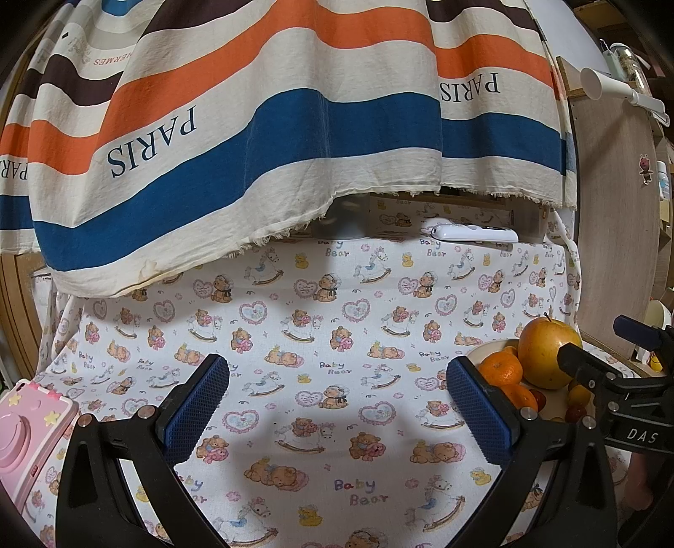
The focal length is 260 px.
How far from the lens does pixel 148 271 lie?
223 mm

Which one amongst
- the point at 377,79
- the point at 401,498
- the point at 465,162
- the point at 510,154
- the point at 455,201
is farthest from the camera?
the point at 455,201

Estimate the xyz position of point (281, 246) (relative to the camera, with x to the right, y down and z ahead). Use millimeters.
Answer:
(-65, -41, 300)

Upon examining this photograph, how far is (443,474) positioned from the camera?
14.7 cm

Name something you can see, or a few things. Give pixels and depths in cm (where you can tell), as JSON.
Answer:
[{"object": "tabletop", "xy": [337, 337], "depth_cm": 33.4}, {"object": "pink toy", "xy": [29, 426]}]

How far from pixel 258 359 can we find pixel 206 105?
0.306 m

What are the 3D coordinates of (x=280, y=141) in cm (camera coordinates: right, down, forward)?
(-4.3, -11.1, 18.0)

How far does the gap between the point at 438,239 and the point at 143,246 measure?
0.365 m

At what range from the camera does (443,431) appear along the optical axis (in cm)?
19.3

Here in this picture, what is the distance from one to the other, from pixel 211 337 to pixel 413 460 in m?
0.280

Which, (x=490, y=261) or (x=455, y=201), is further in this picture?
(x=455, y=201)

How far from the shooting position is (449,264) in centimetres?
32.9

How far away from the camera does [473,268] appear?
13.22 inches

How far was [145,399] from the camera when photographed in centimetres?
21.0

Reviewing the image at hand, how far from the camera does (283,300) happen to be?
1.036 ft

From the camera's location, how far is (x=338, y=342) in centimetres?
33.2

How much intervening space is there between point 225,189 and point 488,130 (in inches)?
13.26

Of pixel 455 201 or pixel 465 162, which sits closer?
pixel 465 162
